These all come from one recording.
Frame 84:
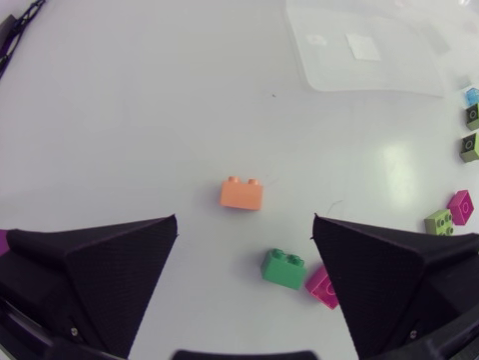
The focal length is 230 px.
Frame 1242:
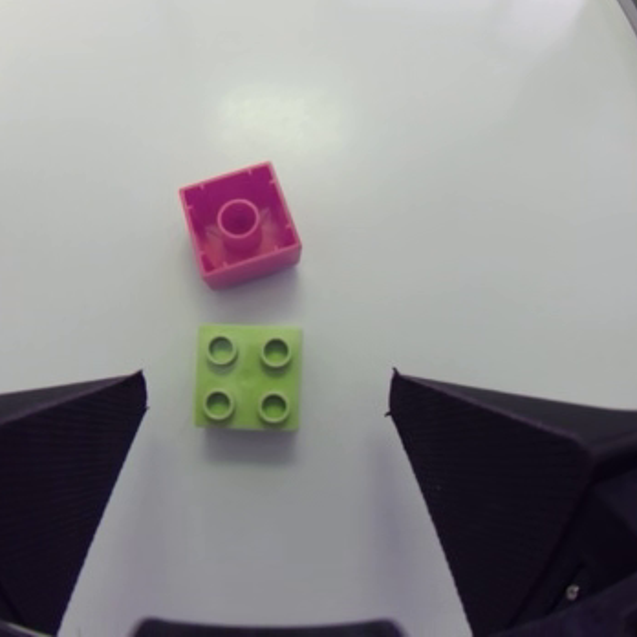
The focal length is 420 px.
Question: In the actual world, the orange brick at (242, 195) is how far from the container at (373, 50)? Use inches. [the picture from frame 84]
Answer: approx. 9.6 inches

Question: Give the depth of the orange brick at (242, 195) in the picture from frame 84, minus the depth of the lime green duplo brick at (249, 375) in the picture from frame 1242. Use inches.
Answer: 2.0 inches

